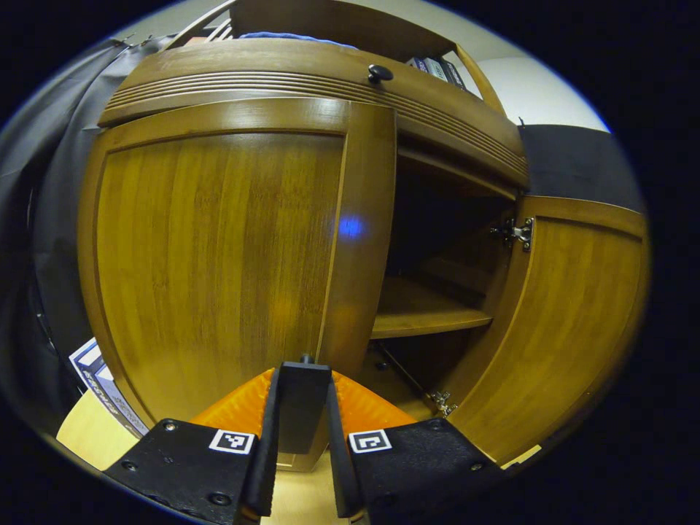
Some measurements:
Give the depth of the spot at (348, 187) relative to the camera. The spot at (348, 187) is at a depth of 0.138 m.
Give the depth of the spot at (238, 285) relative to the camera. The spot at (238, 285) is at a depth of 0.145 m.
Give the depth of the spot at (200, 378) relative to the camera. The spot at (200, 378) is at a depth of 0.152 m.
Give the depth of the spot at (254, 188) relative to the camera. The spot at (254, 188) is at a depth of 0.132 m.
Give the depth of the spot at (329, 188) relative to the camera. The spot at (329, 188) is at a depth of 0.142 m.
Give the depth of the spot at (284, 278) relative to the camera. The spot at (284, 278) is at a depth of 0.151 m.
